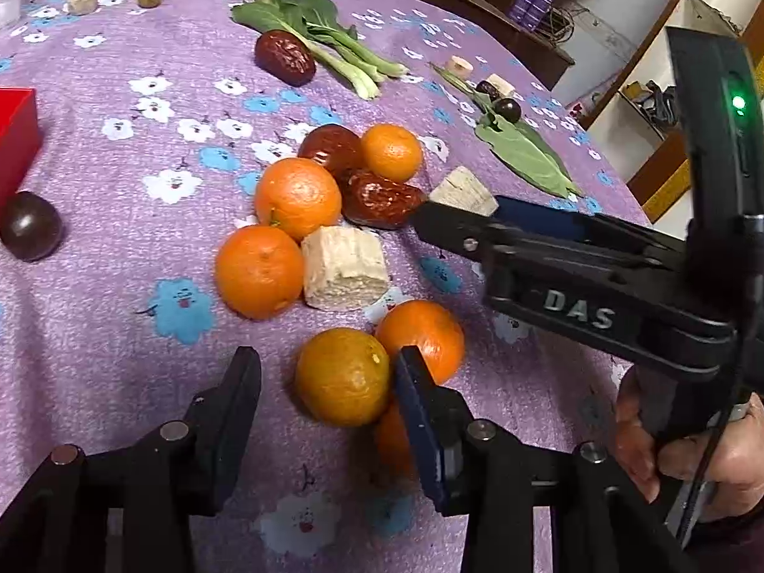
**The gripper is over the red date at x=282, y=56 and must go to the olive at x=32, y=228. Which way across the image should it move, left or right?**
Left

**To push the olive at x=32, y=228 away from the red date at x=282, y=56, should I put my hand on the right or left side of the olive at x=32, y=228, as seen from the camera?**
Right

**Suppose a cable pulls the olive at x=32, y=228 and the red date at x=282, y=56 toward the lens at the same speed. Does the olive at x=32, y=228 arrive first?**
Yes

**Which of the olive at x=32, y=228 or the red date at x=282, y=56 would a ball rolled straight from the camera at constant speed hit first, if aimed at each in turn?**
The olive

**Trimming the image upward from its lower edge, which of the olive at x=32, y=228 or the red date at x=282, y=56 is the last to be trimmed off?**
The red date

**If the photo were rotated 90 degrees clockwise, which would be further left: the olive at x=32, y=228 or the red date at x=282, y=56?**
The olive

